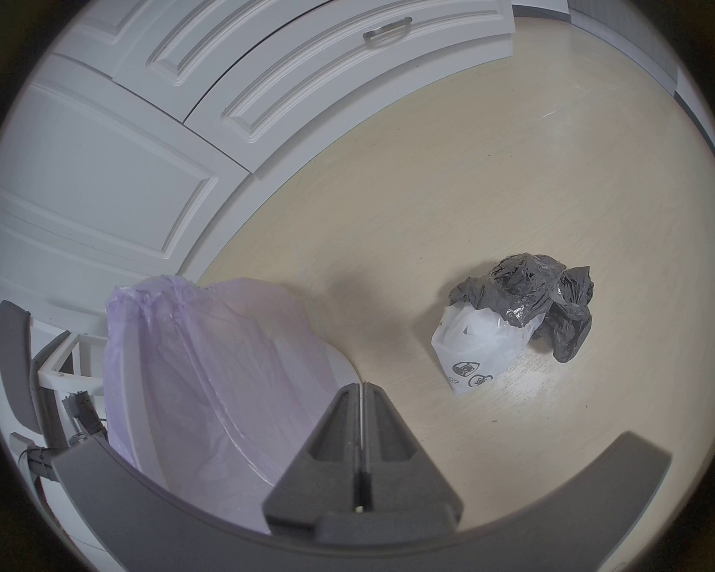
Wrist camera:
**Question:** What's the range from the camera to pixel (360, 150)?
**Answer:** 34.3 cm

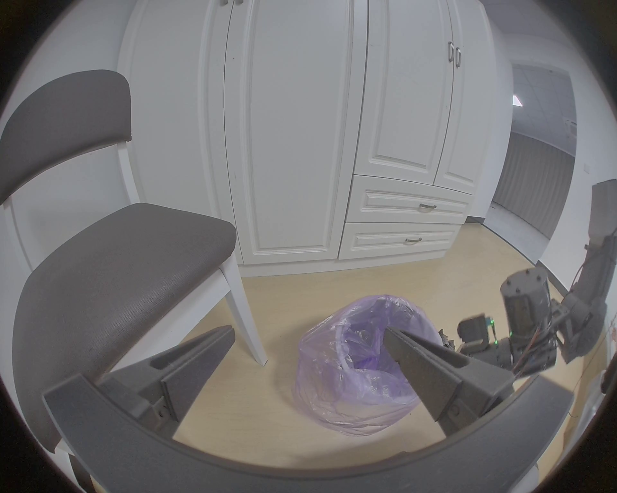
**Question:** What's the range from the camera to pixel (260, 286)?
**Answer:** 68.3 cm

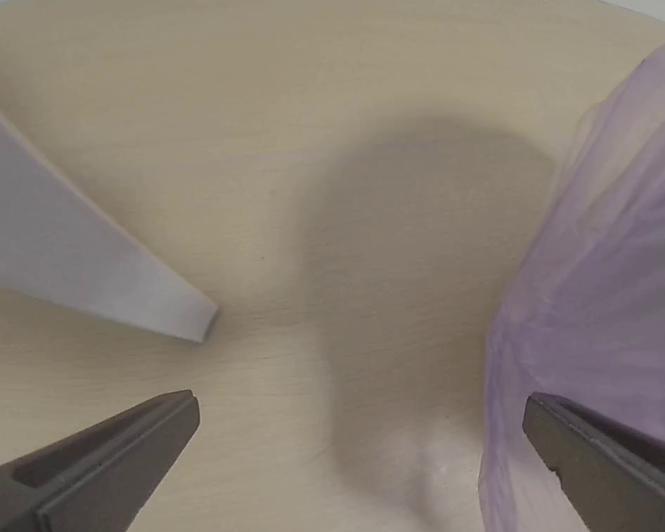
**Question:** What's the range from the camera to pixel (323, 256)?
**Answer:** 24.2 cm

